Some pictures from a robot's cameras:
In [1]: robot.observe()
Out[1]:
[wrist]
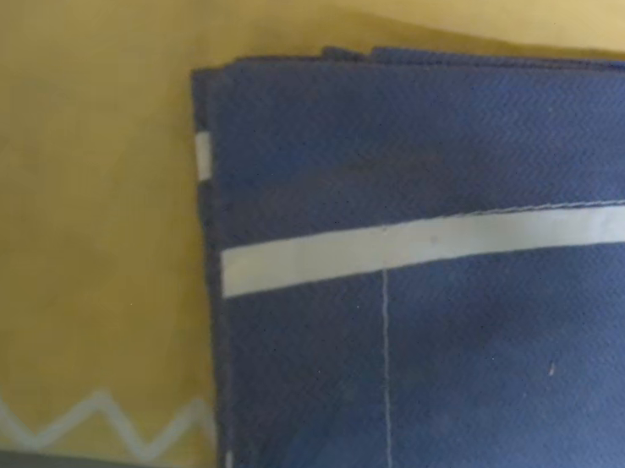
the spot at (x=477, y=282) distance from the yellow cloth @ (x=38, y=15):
91 mm
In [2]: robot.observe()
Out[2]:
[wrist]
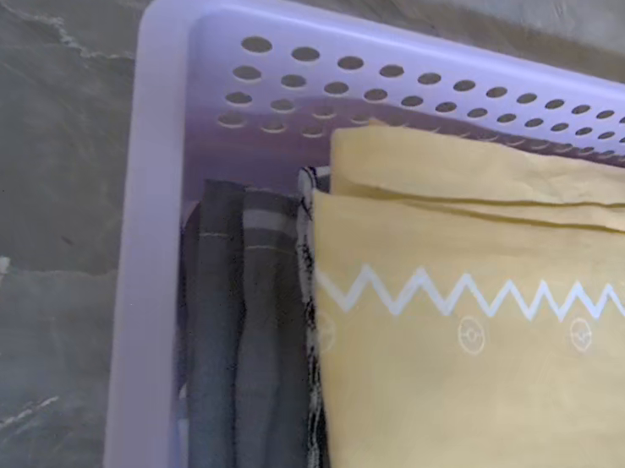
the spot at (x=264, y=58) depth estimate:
193 mm
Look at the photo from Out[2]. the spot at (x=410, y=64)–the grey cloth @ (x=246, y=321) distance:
98 mm
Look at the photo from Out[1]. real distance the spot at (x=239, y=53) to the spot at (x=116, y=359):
58 mm
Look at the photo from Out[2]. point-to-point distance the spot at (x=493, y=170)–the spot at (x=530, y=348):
64 mm
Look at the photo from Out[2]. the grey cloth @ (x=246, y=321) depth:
205 mm
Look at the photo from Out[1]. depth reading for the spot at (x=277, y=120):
111 mm
